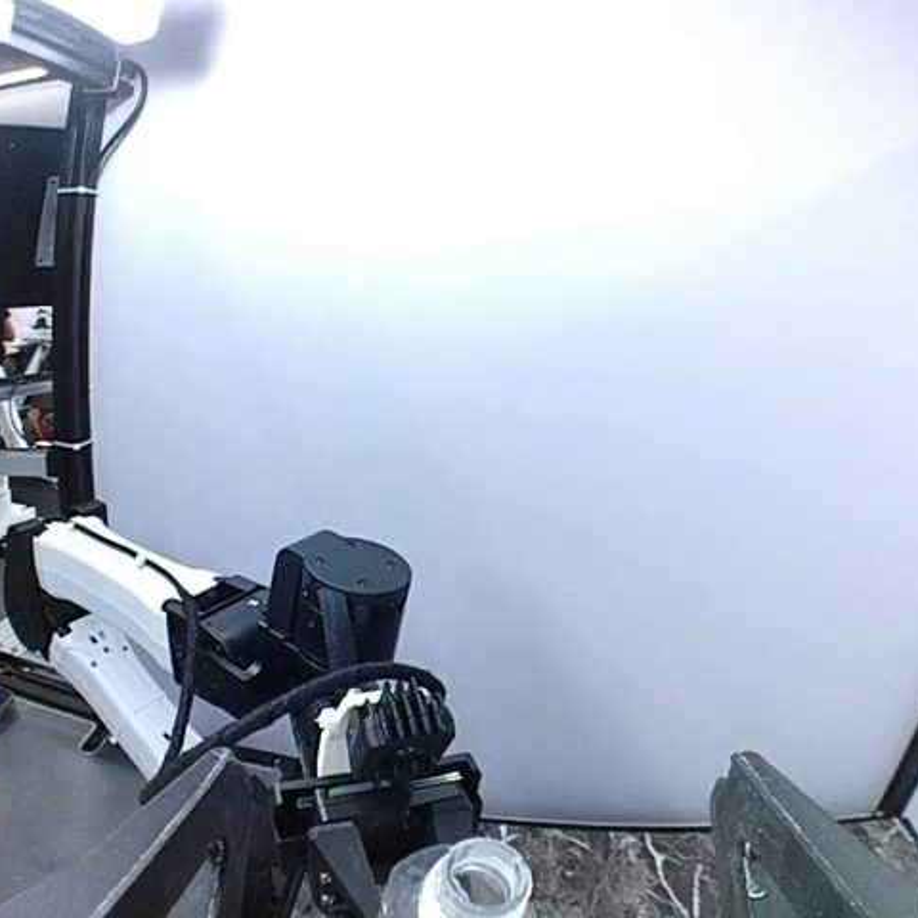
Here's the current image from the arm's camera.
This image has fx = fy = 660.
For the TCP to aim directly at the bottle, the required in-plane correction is 2 millimeters to the left and 96 millimeters down.
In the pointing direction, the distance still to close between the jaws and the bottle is 35 millimeters.
